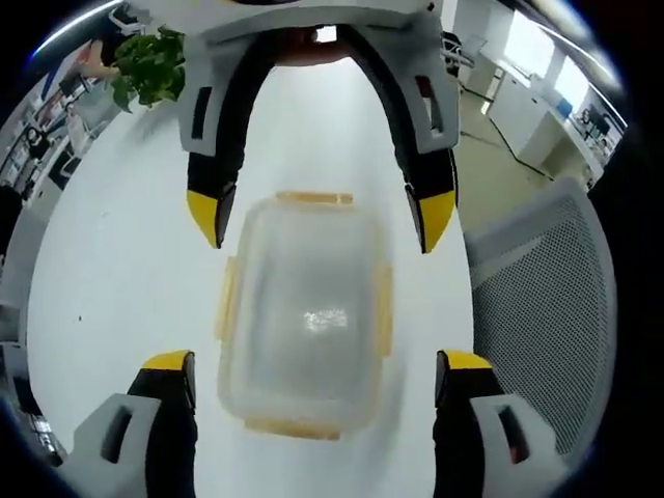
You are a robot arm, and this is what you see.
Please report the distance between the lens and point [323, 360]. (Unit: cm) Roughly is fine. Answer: About 19 centimetres from the camera.
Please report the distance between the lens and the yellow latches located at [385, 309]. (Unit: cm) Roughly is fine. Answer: About 21 centimetres from the camera.
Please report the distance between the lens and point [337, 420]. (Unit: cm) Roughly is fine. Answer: About 16 centimetres from the camera.
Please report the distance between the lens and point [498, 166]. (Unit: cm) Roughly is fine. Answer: About 148 centimetres from the camera.
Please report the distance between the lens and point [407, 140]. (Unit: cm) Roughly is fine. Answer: About 8 centimetres from the camera.
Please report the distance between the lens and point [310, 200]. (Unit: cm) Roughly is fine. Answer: About 26 centimetres from the camera.
